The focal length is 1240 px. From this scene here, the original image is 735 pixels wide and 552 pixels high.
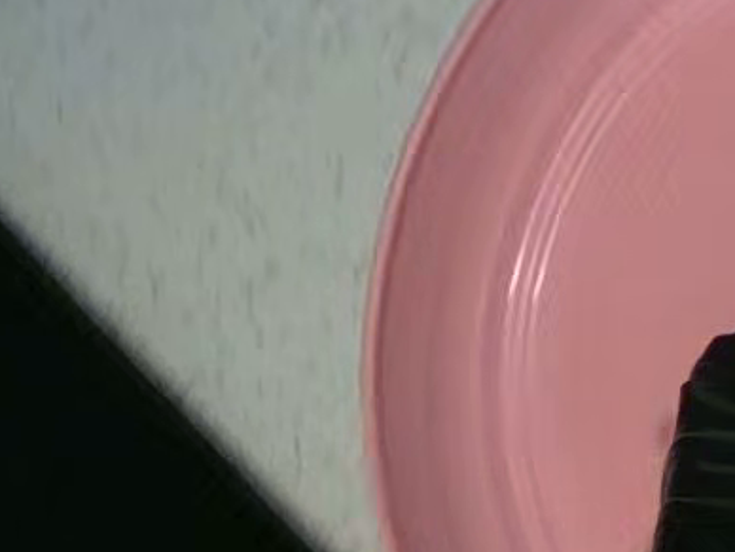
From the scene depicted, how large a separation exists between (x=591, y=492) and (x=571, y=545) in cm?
1.1

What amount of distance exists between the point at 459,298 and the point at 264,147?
78 millimetres

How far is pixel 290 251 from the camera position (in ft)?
0.930

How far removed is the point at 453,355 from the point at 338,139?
6.8 centimetres

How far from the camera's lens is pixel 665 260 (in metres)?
0.219

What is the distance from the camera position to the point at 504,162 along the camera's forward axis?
0.760ft

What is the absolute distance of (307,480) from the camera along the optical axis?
269mm

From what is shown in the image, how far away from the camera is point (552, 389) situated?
0.748 feet

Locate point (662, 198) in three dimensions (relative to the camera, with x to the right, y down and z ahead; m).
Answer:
(0.053, -0.015, 0.221)

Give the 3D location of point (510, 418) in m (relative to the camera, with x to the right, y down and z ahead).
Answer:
(0.026, 0.026, 0.230)

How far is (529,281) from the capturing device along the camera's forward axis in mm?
233

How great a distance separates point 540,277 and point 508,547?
5.1 centimetres

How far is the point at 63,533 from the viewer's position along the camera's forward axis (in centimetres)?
30.7

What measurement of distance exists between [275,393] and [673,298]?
0.323 ft

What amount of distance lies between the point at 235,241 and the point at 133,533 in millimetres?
70

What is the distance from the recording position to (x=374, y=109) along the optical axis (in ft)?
0.903

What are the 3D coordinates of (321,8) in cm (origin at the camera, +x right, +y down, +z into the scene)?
(-0.8, -5.8, 28.8)

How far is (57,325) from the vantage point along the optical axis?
1.059 ft
